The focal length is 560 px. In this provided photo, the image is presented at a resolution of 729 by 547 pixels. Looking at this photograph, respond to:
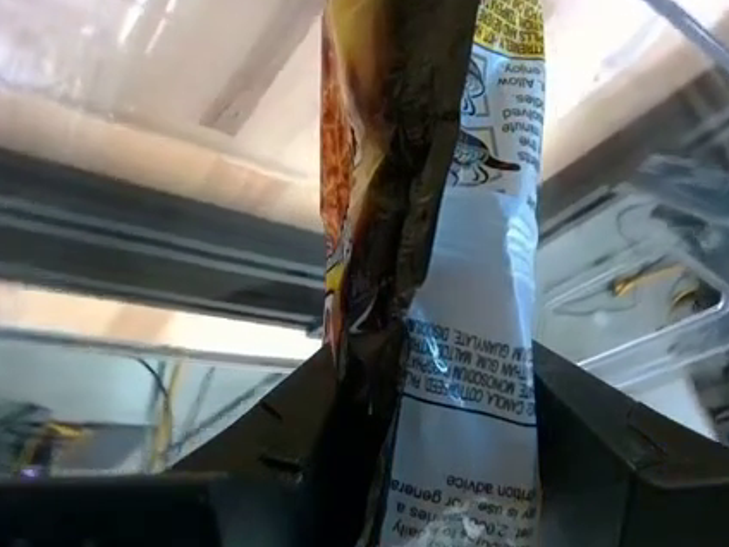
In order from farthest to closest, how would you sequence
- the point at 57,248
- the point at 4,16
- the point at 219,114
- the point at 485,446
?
the point at 57,248 → the point at 219,114 → the point at 4,16 → the point at 485,446

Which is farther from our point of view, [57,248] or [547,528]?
[57,248]

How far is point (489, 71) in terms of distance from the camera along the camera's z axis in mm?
81

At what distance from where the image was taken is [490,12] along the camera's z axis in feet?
0.27

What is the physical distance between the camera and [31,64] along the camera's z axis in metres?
0.18

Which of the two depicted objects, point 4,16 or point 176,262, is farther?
point 176,262

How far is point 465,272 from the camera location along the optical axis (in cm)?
7.4

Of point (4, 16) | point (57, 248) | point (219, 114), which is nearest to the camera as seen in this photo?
point (4, 16)

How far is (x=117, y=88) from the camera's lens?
19.4 centimetres

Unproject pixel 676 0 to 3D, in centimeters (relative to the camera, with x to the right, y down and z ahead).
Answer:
(10.6, -9.3, 18.3)

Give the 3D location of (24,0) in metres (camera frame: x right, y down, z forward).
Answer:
(-0.098, -0.079, 0.163)

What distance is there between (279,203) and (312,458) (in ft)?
0.68

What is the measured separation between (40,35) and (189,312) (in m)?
0.18

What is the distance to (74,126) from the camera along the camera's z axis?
0.21m

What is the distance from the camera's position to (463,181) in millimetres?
77

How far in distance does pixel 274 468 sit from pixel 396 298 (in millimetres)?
27

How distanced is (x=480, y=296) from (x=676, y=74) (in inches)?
7.52

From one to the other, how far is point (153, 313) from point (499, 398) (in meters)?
0.30

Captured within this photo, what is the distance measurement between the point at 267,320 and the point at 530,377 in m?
0.28

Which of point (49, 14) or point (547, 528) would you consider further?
point (49, 14)

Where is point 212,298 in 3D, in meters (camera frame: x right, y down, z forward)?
(-0.082, 0.014, 0.309)

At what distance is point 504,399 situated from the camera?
7.1cm

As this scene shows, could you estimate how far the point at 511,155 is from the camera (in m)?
0.08
